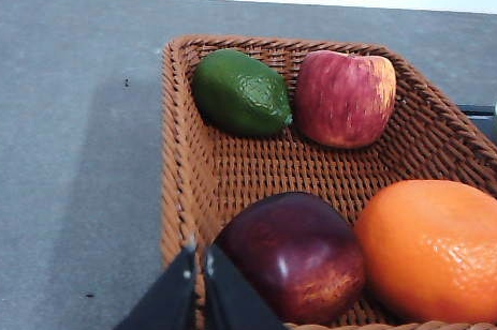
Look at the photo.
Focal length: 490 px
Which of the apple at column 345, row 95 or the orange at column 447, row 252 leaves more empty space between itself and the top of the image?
The orange
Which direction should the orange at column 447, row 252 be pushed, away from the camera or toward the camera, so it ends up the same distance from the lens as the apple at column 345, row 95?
Away from the camera
